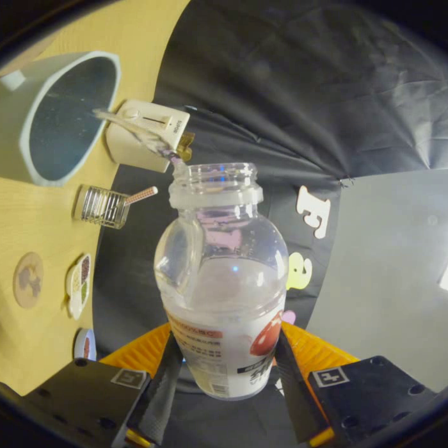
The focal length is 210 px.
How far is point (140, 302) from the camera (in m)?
0.738
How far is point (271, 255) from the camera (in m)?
0.088
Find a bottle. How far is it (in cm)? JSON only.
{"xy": [222, 281], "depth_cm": 8.0}
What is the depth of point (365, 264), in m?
1.320
